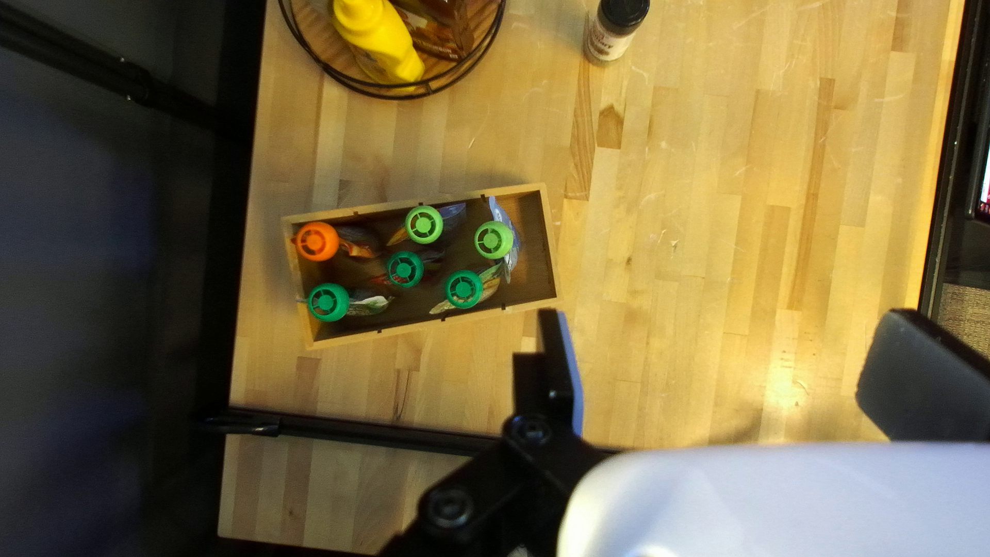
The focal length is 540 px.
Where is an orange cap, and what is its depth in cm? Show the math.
Location: (317, 242)
Opposite edges: (300, 228), (334, 254)
Apparent size = √((334 − 300)² + (254 − 228)²) = 43 px
Real size ≈ 3.4 cm
Distance from the camera = focal length × real size / apparent size = 540 × 3.4 / 43 = 42.7 cm
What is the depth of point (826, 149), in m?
0.60
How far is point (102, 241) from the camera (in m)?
0.61
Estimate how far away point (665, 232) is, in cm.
61.2
